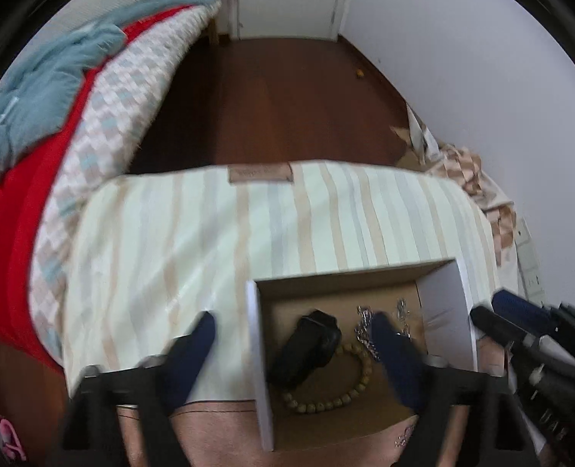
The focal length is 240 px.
Range to pixel <301, 62>, in mm?
Answer: 1288
Find the depth of the open cardboard box at pixel <445, 296>. I need it in mm.
Answer: 181
Is pixel <137, 98> in front of the black watch at pixel <309, 348>, as seen from the camera? Yes or no?
Answer: No
